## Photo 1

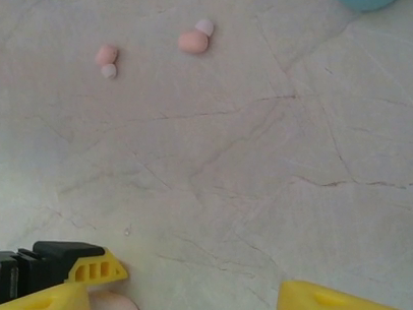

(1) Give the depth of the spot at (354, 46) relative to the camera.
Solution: 21.6cm
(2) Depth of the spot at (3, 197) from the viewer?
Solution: 41.5cm
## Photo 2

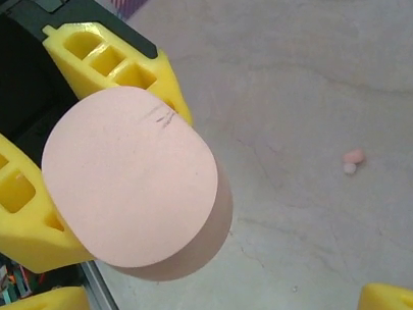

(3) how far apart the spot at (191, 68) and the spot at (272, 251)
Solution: 29.1cm
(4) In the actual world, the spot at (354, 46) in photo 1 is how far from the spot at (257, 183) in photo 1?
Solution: 9.2cm
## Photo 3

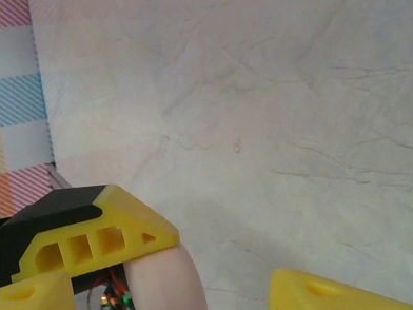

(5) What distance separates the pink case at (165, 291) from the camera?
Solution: 15.6cm
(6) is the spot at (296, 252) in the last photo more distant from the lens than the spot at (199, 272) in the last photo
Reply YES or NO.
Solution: NO
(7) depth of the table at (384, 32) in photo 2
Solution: 45.1cm
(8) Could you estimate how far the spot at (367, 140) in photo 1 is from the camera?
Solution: 21.0cm
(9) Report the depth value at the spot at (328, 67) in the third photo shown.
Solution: 19.2cm
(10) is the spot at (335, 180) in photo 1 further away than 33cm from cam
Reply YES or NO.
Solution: NO
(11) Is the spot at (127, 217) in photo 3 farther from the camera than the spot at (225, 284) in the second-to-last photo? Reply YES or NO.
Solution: NO
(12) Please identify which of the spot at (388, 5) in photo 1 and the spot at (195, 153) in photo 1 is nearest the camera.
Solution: the spot at (388, 5) in photo 1
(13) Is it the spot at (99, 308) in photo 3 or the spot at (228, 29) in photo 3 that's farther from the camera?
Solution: the spot at (99, 308) in photo 3
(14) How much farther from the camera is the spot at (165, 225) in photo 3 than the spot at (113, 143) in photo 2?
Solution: 6.6cm
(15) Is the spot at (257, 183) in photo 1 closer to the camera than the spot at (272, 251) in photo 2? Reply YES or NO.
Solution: YES
